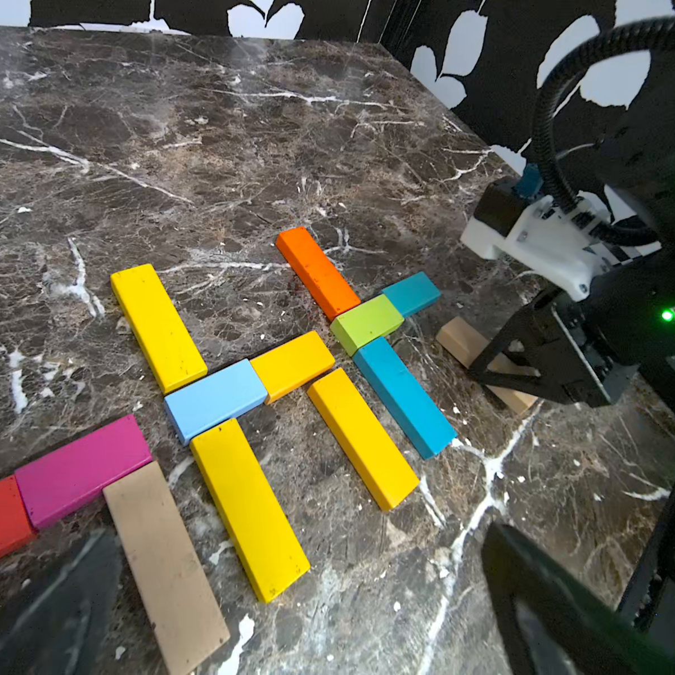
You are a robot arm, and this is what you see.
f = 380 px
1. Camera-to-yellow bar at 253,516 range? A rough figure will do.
about 21 cm
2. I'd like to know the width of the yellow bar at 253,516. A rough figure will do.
about 3 cm
